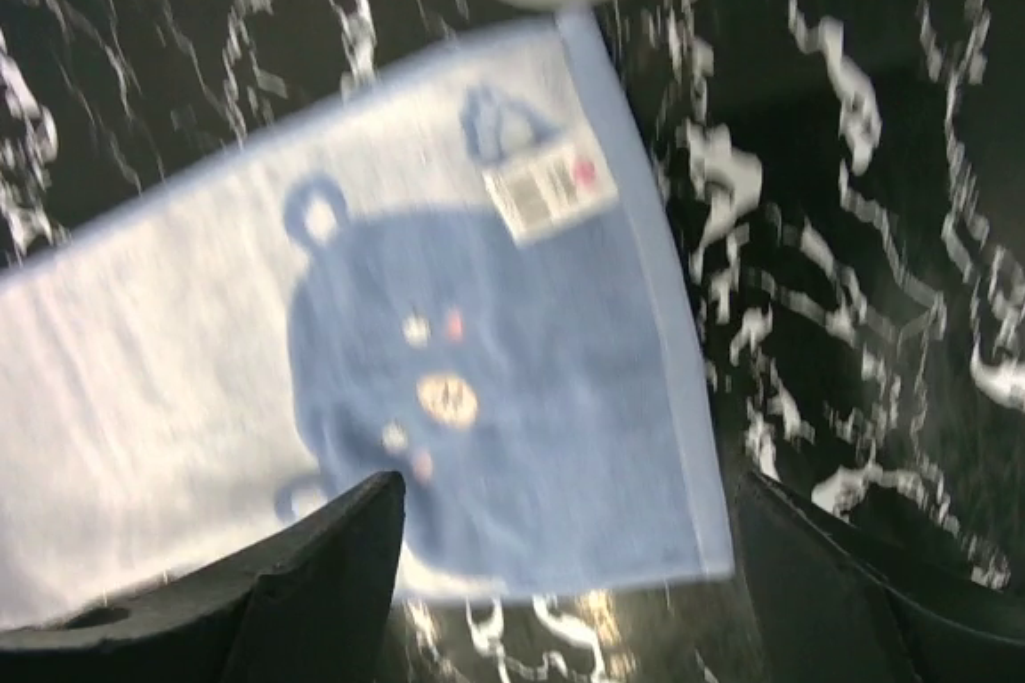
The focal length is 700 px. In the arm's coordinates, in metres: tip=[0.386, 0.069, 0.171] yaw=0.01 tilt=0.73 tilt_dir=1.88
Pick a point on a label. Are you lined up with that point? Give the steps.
Label: pixel (543, 189)
Where the gripper would land, going straight down: (667, 379)
Offset right in the picture ≈ -0.053 m
Offset up in the picture ≈ 0.081 m
Picture right, in the arm's axes = (cos(yaw), sin(yaw)) = (cos(0.01), sin(0.01)) = (1.000, 0.010)
Picture up, in the arm's axes = (-sin(yaw), cos(yaw)) = (-0.010, 1.000)
Move = offset right * picture right + offset up * picture up = -0.053 * (1.000, 0.010) + 0.081 * (-0.010, 1.000) = (-0.054, 0.080) m
Target = tip + move = (0.386, 0.069) + (-0.054, 0.080) = (0.332, 0.149) m
Length of the move = sqrt((-0.054)^2 + 0.080^2) = 0.097 m
Lined up (within 0.02 m)? 0.097 >= 0.02, so no
